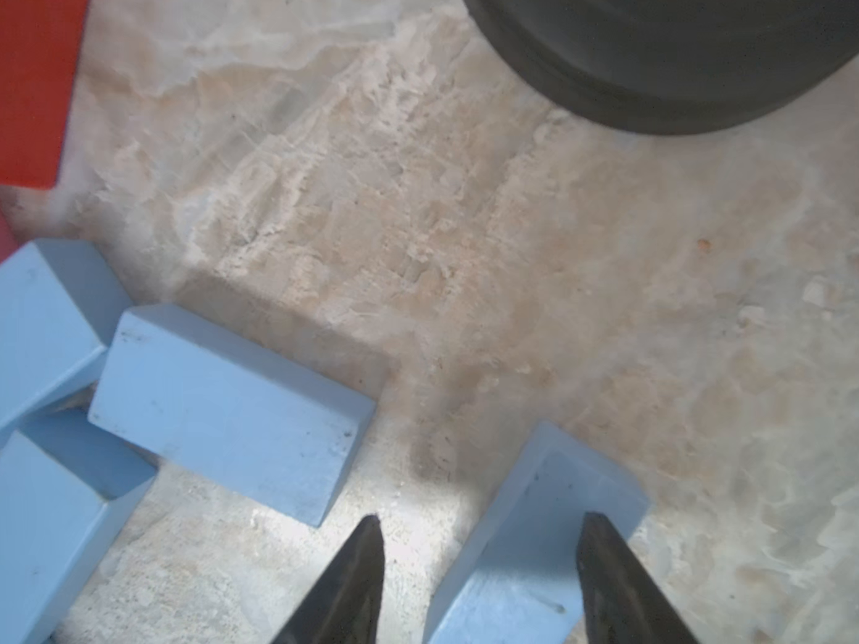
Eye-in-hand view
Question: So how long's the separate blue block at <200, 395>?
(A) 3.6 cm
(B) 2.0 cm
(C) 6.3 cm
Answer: (C)

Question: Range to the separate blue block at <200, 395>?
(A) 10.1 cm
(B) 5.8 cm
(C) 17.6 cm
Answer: (A)

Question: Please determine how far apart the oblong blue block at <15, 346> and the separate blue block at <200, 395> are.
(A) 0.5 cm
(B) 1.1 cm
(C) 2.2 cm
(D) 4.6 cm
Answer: (D)

